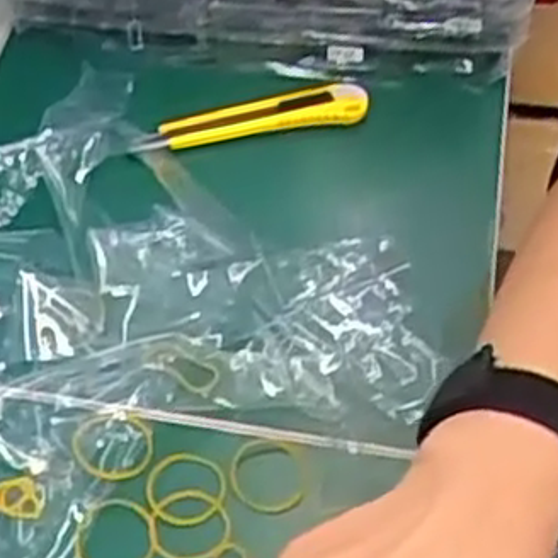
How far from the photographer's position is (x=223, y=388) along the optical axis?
1.666ft

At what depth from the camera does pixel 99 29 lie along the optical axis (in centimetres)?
63.9

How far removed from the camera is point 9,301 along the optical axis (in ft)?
1.757

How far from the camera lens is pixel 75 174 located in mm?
585

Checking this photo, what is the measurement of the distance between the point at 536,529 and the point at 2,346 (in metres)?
0.278

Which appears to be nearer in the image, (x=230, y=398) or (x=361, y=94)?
(x=230, y=398)

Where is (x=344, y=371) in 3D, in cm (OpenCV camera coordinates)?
(3.0, 4.3, 51.1)

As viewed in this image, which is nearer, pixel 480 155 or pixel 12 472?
pixel 12 472

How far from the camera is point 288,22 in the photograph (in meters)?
0.607

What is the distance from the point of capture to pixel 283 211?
0.638 metres

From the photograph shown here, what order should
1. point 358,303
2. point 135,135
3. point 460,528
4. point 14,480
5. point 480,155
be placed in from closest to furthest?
point 460,528, point 14,480, point 358,303, point 135,135, point 480,155

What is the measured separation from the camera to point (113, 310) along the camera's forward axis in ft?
1.771

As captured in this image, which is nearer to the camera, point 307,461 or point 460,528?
point 460,528

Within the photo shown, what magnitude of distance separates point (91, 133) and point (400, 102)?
174mm

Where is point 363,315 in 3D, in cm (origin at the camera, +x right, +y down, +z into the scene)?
(4.0, 1.7, 52.9)

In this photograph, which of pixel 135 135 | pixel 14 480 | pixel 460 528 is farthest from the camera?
pixel 135 135

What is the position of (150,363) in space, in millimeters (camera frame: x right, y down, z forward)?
(-61, 40, 515)

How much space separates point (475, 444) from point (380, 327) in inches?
6.31

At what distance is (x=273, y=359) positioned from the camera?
1.699 feet

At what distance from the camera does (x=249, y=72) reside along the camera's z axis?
2.062 feet

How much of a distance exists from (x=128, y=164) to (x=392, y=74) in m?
0.161

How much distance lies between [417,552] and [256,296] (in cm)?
22.2

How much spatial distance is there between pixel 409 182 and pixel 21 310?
0.254 meters
